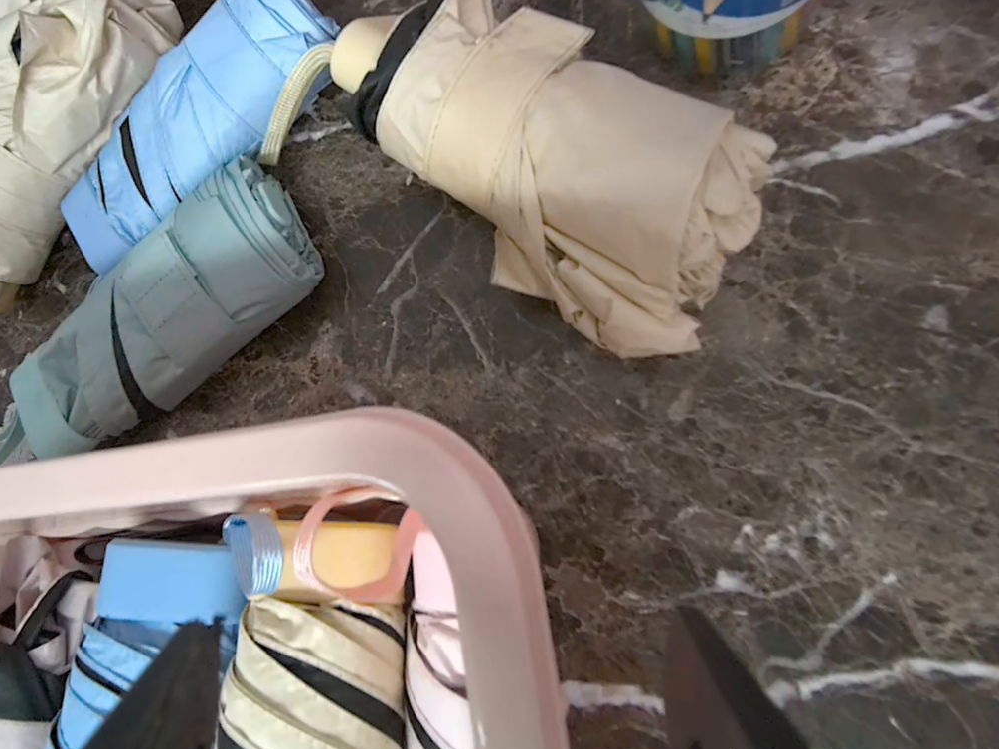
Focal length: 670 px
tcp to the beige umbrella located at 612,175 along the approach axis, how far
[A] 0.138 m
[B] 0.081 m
[A] 0.138 m

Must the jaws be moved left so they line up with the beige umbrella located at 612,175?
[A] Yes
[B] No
[B] No

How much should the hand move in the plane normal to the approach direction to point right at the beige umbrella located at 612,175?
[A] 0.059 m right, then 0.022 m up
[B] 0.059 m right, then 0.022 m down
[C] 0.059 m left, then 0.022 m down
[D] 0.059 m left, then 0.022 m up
[A] 0.059 m right, then 0.022 m up

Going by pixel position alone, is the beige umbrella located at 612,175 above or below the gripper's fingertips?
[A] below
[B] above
[B] above

